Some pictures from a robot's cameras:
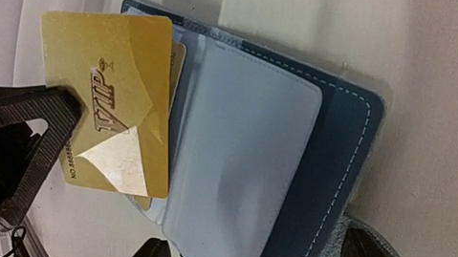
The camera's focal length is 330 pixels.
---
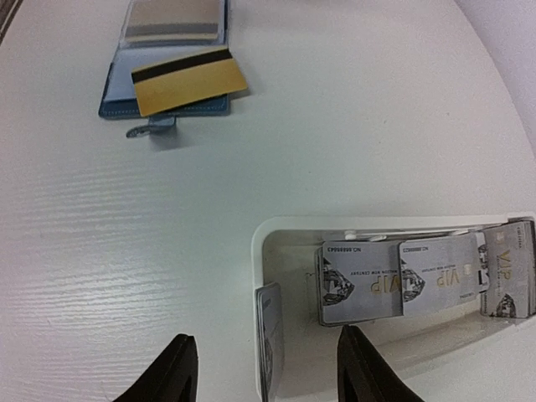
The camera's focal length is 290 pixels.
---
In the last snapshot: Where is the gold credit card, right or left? left
